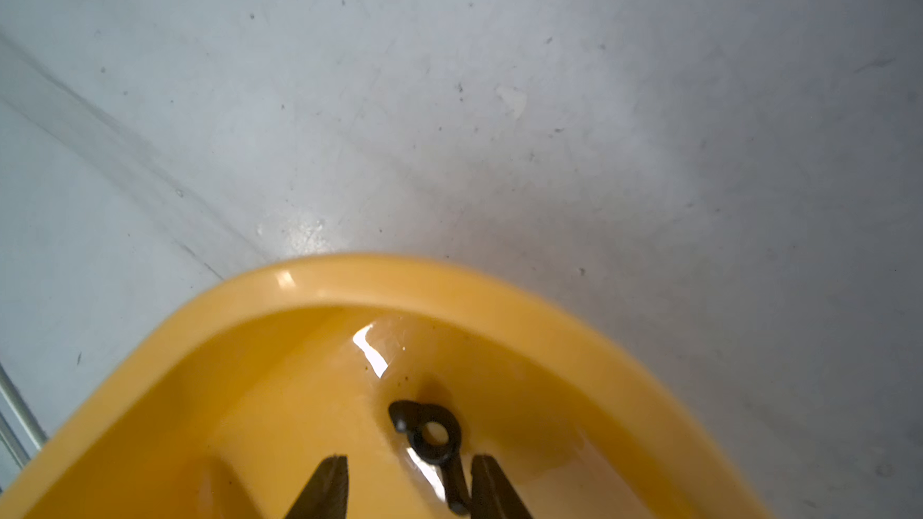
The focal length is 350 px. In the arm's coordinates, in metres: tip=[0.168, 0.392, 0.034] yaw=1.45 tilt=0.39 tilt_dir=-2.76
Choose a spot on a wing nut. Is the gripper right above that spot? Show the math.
Wing nut: pixel (431, 441)
Going straight down, the gripper lands at: (421, 450)
Offset right in the picture: about 0.002 m
Offset up in the picture: about 0.001 m
Picture right, in the arm's axes = (cos(yaw), sin(yaw)) = (cos(1.45), sin(1.45)) = (0.121, 0.993)
Picture up, in the arm's axes = (-sin(yaw), cos(yaw)) = (-0.993, 0.121)
Move = offset right * picture right + offset up * picture up = 0.002 * (0.121, 0.993) + 0.001 * (-0.993, 0.121) = (-0.001, 0.002) m
Goal = tip + move = (0.168, 0.392) + (-0.001, 0.002) = (0.167, 0.394) m
Distance to move = sqrt((-0.001)^2 + 0.002^2) = 0.002 m
Lined up (within 0.02 m)? 0.002 < 0.02, so yes
